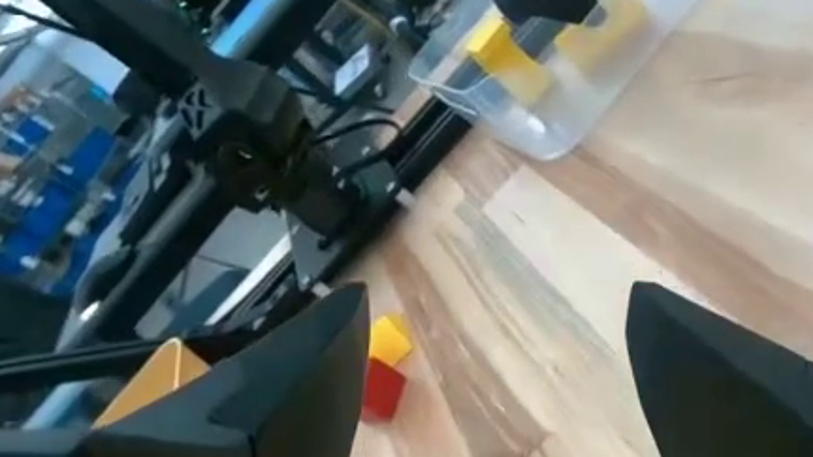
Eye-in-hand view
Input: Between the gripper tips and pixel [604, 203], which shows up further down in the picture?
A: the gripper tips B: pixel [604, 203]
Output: A
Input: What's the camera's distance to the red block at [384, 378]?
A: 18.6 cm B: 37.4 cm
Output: B
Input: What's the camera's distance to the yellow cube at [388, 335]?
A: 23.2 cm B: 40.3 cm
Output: B
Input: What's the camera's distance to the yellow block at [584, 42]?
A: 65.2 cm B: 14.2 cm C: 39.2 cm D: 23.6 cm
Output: C
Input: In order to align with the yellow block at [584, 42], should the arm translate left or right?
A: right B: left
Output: A
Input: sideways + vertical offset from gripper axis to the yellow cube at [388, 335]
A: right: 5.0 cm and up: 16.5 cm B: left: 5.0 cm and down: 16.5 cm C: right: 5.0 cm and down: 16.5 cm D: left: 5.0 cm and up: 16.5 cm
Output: B
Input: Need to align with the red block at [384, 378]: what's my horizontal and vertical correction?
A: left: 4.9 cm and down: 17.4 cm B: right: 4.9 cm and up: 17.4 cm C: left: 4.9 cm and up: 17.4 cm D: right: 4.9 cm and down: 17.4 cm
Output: A
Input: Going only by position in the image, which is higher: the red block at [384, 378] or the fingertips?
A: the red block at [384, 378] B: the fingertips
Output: B
